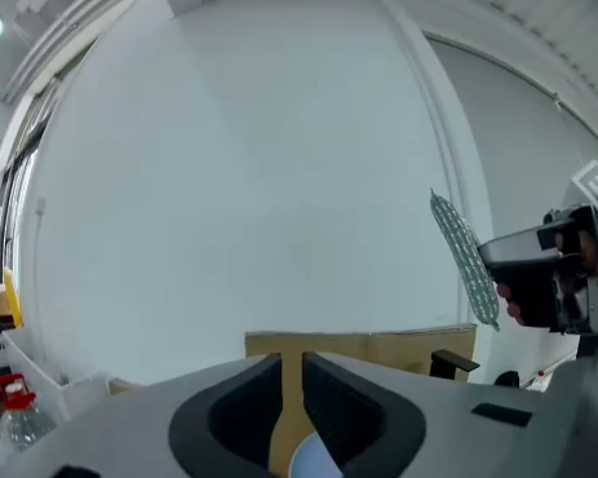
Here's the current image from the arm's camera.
**Can you estimate how far the point at [395, 273] is from the point at [349, 319]?
A. 80 mm
B. 164 mm**
B.

**how far away is the point at [395, 273] from the camera in this shot
A. 682 mm
B. 457 mm
C. 306 mm**
B.

**Please determine how far apart the point at [173, 242] and the point at [348, 93] are.
A. 3209 mm
B. 688 mm
C. 1485 mm
D. 6933 mm**
B.

